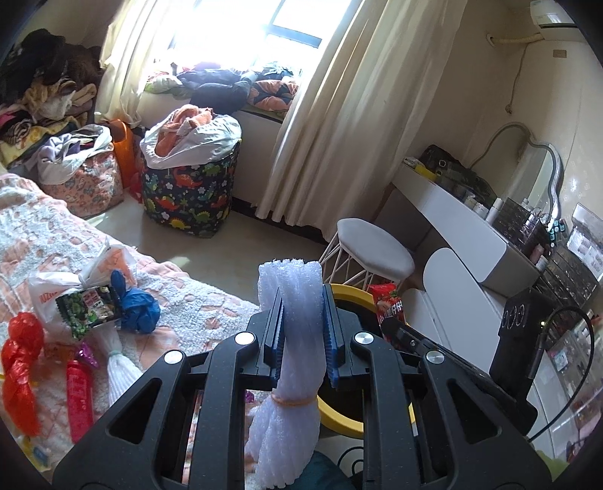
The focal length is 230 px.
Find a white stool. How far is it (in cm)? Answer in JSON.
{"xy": [373, 253], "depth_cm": 77.8}
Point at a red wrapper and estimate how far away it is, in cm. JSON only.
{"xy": [388, 307], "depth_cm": 20.5}
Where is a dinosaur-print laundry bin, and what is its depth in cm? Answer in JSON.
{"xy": [189, 196], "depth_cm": 96.8}
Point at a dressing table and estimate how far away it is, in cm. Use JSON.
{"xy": [464, 226], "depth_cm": 62.0}
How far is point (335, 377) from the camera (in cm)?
6.4
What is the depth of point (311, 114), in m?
1.032
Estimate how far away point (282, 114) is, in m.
1.171
